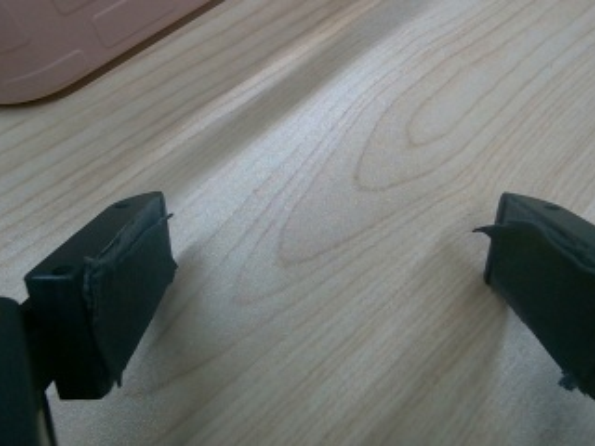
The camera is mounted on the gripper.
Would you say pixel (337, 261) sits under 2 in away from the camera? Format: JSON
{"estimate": false}
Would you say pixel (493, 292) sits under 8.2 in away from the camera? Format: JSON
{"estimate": true}
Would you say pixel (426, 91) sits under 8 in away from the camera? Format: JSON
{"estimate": true}
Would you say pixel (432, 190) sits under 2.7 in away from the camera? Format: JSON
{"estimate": false}
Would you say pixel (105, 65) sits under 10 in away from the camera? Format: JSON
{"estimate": true}
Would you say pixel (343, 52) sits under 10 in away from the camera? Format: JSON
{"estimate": true}
